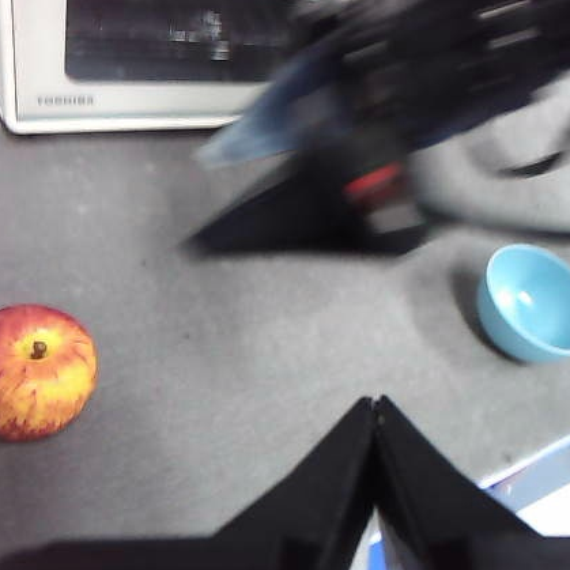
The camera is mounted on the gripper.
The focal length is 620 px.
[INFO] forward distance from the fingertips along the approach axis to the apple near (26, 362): 201 millimetres.
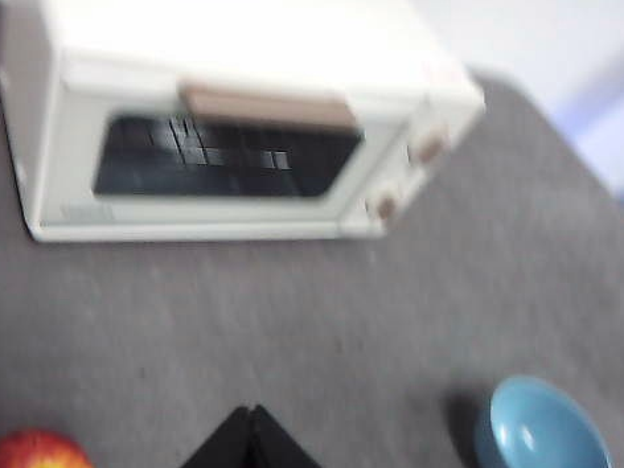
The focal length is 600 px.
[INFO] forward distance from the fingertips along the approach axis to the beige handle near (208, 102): 309 millimetres.
